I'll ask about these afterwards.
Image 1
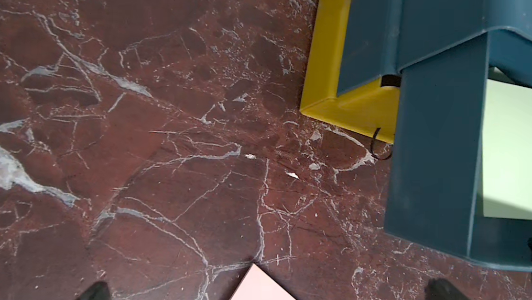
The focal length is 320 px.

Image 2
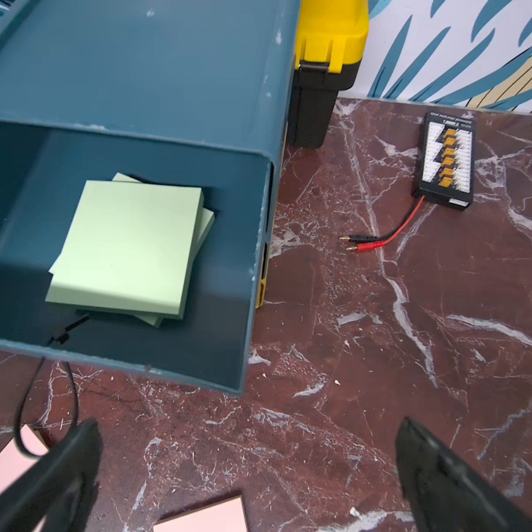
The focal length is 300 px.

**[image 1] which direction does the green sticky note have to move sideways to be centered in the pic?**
left

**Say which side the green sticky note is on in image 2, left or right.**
left

